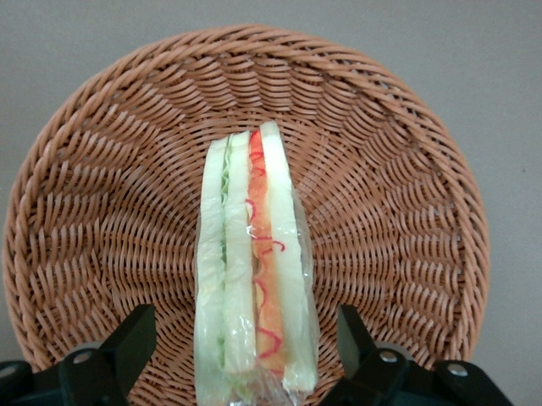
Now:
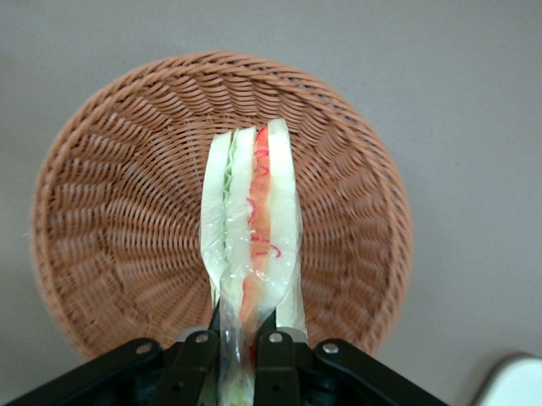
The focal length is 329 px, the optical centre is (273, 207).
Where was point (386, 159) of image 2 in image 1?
[460, 163]
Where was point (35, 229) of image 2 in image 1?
[10, 252]
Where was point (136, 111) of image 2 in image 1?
[142, 102]
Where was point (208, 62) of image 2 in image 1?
[238, 39]
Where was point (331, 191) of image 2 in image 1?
[378, 202]
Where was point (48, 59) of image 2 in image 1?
[32, 42]
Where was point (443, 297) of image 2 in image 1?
[505, 328]
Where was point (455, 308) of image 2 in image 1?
[520, 342]
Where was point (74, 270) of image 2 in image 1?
[59, 302]
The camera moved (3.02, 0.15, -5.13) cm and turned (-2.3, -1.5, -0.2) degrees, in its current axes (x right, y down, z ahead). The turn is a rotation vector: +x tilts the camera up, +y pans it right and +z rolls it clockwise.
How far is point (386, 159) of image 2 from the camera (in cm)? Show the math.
In image 1: (460, 163)
Lens distortion: small
Corrected for the turn = (460, 163) rotated by (2.3, 1.5, 0.2) degrees = (473, 149)
Disparity in x = 473 − 386 = 87 px
Pixels from centre = 473 − 273 = 200 px
Depth = (focal length × move right − pixels from centre × move ahead) ÷ disparity = (329 × 3.02 − 200 × (-5.13)) ÷ 87 = (993.58 − (-1026)) ÷ 87 = 2019.58 ÷ 87 = 23.2 cm
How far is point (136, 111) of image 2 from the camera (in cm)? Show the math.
In image 1: (142, 102)
Lens distortion: small
Corrected for the turn = (142, 102) rotated by (2.3, 1.5, 0.2) degrees = (151, 88)
Disparity in y = 88 − 111 = -23 px
Pixels from centre = 88 − 207 = -119 px
Depth = (focal length × move down − pixels from centre × move ahead) ÷ disparity = (329 × 0.15 − (-119) × (-5.13)) ÷ (-23) = (49.35 − 610.47) ÷ (-23) = -561.12 ÷ (-23) = 24.4 cm
